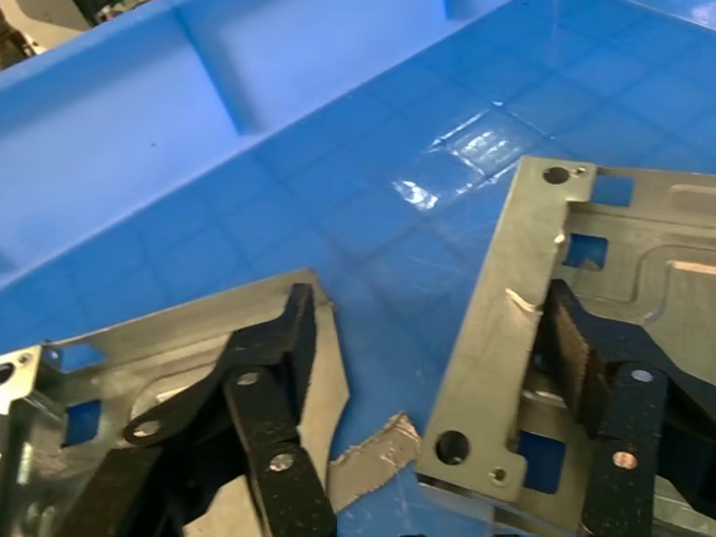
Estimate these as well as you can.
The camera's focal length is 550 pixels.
1. Quick one: pixel (398, 476) or pixel (698, 67), which is farther out from the camera?
pixel (698, 67)
2. Compute the depth of pixel (672, 138) in camera coordinates. Give it in m. A rough figure will do.
0.22
3. How far off is pixel (370, 82) from whoever took this picture? Give it in m. A rough figure will do.
0.30
4. Is pixel (686, 18) in excess of 0.4 meters from the lens? (Y/N)
N.
5. What distance separates pixel (352, 205) from the camera? Give it in m. A rough figure will do.
0.24
6. Compute the depth of pixel (397, 245) in camera coordinates. Give it in m. A rough figure will do.
0.22
7. How far would I have to move to get from pixel (397, 245) to pixel (698, 67) in a straight line? Give it in m. A rough figure will do.
0.17
